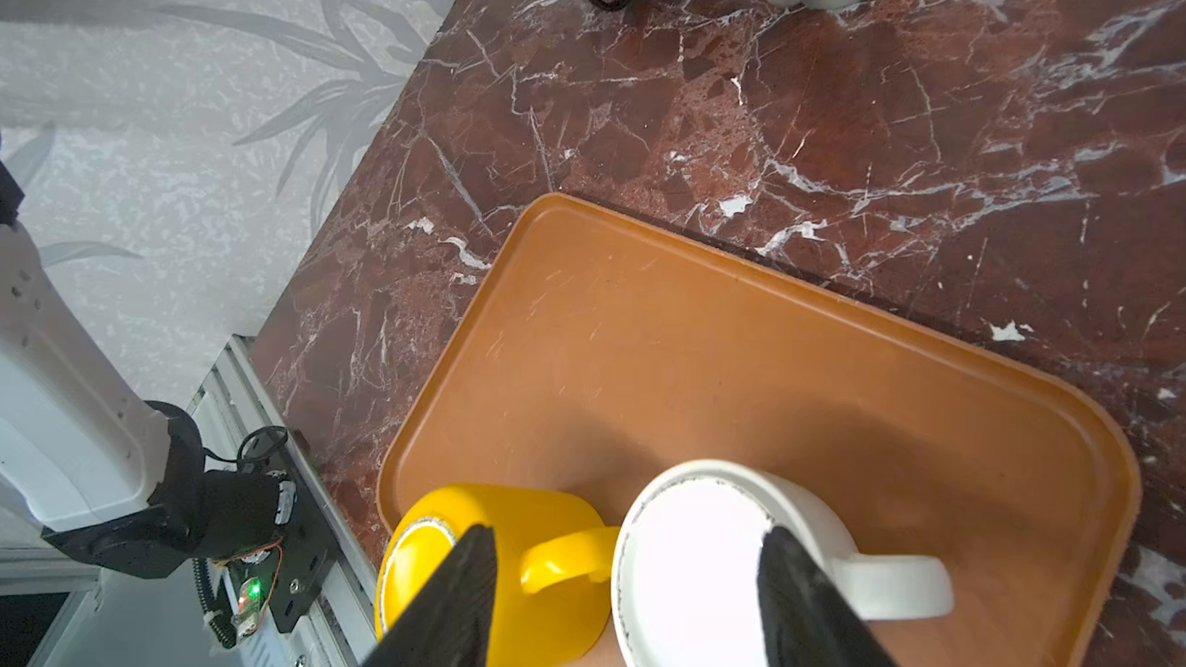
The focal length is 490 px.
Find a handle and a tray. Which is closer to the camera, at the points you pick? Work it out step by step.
Handle: pixel (891, 588), depth: about 15.7 cm
Tray: pixel (635, 352), depth: about 31.8 cm
Comparison: 15.7 < 31.8
Closer to the camera: handle
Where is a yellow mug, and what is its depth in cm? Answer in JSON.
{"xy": [558, 543], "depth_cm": 21.0}
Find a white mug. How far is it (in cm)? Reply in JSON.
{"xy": [688, 624], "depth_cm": 16.9}
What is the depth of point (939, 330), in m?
0.24
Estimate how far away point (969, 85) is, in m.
0.27
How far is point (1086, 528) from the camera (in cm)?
18.4
